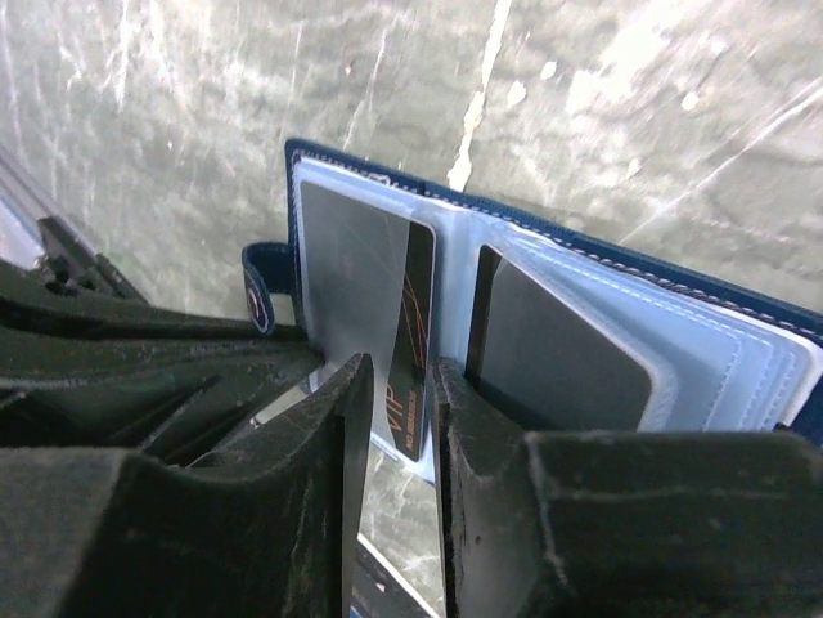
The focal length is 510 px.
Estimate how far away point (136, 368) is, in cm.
14.4
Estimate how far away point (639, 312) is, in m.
0.103
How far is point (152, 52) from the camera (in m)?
0.206
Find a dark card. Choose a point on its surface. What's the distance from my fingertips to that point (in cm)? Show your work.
Where the fingertips would meet: pixel (410, 362), depth ≈ 14.9 cm
Dark card: pixel (542, 361), depth ≈ 12.2 cm
Forward = object depth - fingertip depth = 12.2 - 14.9 = -2.7 cm
Right of the fingertips ≈ 3.2 cm
Down from the fingertips ≈ -0.3 cm
Total distance = √(forward² + right² + down²) = √((-2.7)² + 3.2² + (-0.3)²) = 4.2 cm
